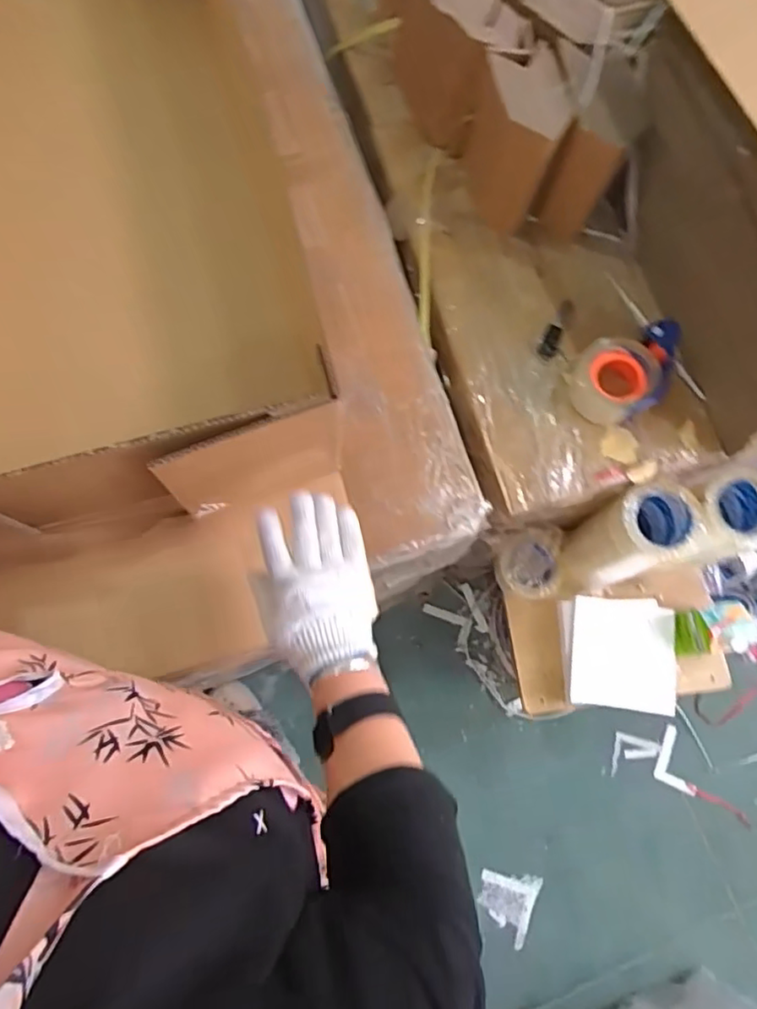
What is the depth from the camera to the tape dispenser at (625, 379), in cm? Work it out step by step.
Edges: (571, 371), (672, 371)
Physical size parallel to the image plane ~ 13.5 cm
Apparent size = 672 - 571 = 101 px
Focal length ~ 590 px
Distance = focal length * physical size / apparent size = 590 * 13.5 / 101 = 78.9 cm
